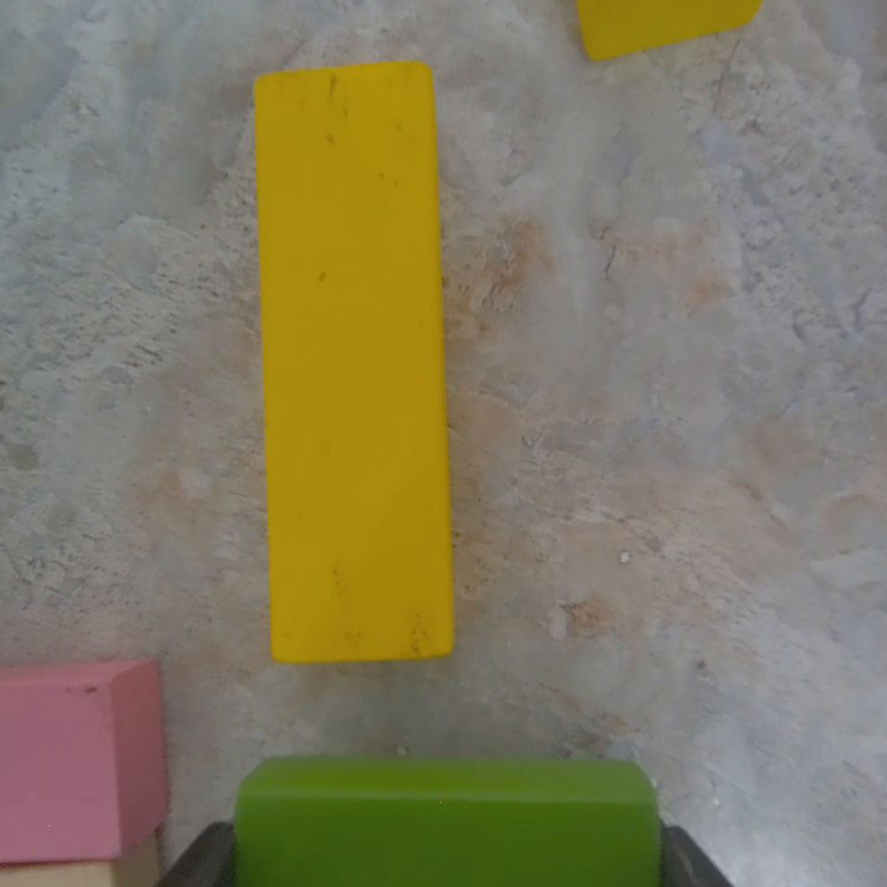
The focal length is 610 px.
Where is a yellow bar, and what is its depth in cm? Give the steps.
Position in the image: (355, 357)
Opposite edges: (263, 365), (444, 360)
Size in pixels = sqrt((444 - 263)^2 + (365 - 360)^2) = 181 px
True size ≈ 2.9 cm
Distance = focal length * true size / size in pixels = 610 * 2.9 / 181 = 9.8 cm
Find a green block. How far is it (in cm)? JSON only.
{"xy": [447, 883], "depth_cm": 8.2}
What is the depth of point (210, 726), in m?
0.106
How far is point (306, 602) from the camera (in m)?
0.097
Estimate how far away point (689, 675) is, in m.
0.101
